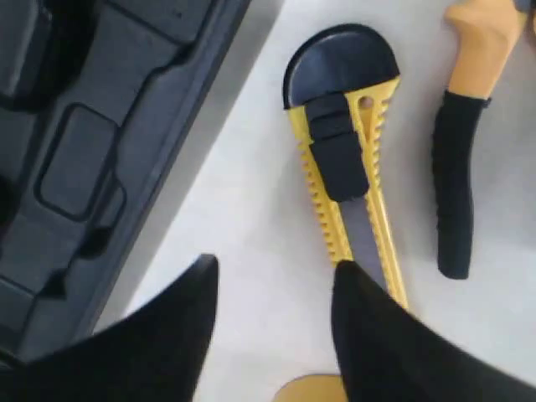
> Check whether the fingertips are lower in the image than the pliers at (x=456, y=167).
yes
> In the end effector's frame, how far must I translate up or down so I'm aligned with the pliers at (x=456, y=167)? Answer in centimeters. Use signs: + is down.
-3.2
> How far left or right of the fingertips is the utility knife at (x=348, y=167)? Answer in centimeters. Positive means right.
+2.6
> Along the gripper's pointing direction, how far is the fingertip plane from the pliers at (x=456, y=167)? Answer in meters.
0.026
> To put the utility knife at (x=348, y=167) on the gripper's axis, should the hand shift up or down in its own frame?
up
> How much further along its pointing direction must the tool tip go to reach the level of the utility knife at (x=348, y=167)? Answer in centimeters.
2.8
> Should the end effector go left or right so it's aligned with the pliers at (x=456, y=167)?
right
